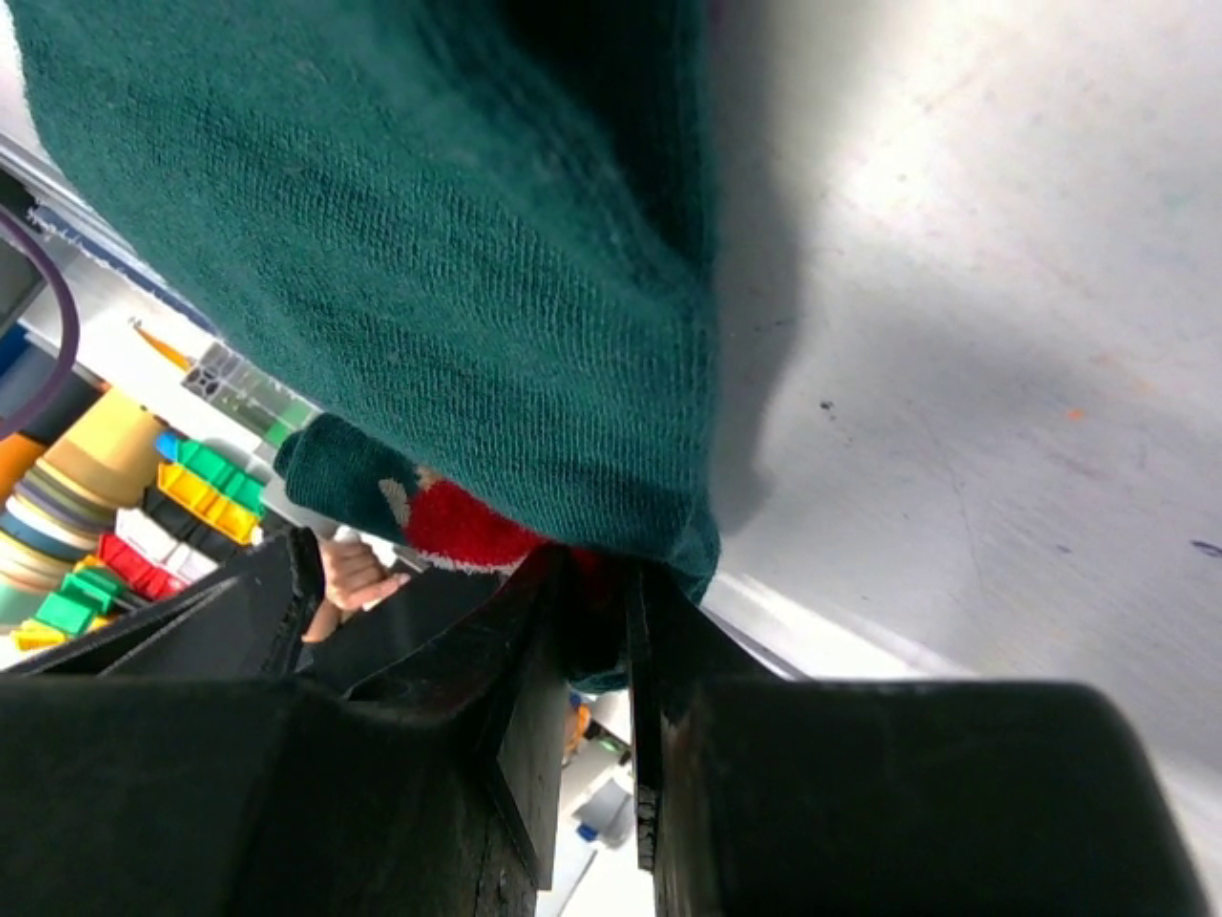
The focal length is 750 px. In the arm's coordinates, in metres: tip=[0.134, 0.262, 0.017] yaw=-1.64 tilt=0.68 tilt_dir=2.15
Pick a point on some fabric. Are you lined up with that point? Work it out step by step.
Fabric: pixel (434, 209)
Going straight down, the gripper lands at: (618, 520)
Gap right in the image ≈ -0.018 m
Gap up in the image ≈ 0.089 m
Image right, in the arm's axes = (cos(yaw), sin(yaw)) = (cos(-1.64), sin(-1.64)) = (-0.069, -0.998)
Image up, in the arm's axes = (-sin(yaw), cos(yaw)) = (0.998, -0.069)
Move = gap right × image right + gap up × image up = -0.018 × (-0.069, -0.998) + 0.089 × (0.998, -0.069) = (0.090, 0.012) m
Goal = tip + move = (0.134, 0.262) + (0.090, 0.012) = (0.224, 0.274) m
Length of the move = √(0.090² + 0.012²) = 0.091 m
Lined up (within 0.02 m)? 0.091 ≥ 0.02, so no
